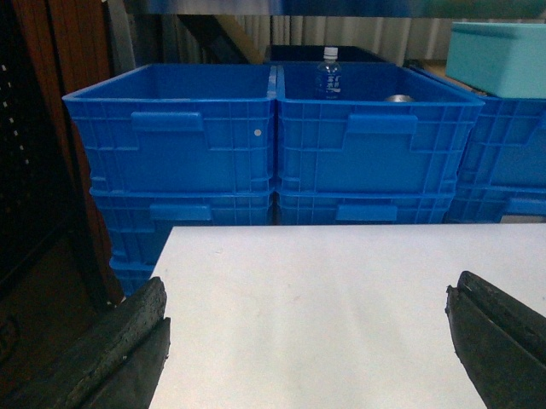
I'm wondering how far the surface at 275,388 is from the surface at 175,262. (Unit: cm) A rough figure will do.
approx. 25 centimeters
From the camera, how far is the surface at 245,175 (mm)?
approx. 564 millimeters
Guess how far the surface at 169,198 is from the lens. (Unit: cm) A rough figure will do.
approx. 58 centimeters
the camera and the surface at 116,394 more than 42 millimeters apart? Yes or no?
yes
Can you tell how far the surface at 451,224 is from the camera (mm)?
approx. 603 millimeters
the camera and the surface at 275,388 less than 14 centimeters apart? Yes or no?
no
